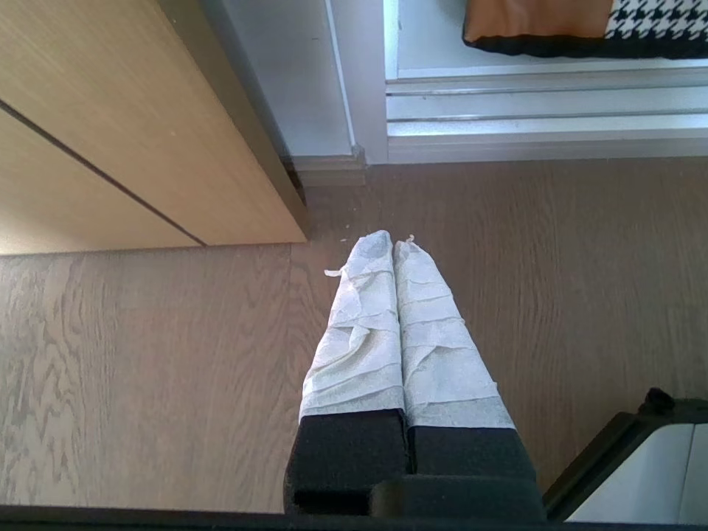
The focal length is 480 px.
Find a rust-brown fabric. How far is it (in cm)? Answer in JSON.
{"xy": [509, 24], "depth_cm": 59.7}
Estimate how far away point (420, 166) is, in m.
0.734
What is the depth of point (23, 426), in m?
0.693
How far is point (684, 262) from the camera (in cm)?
66.6
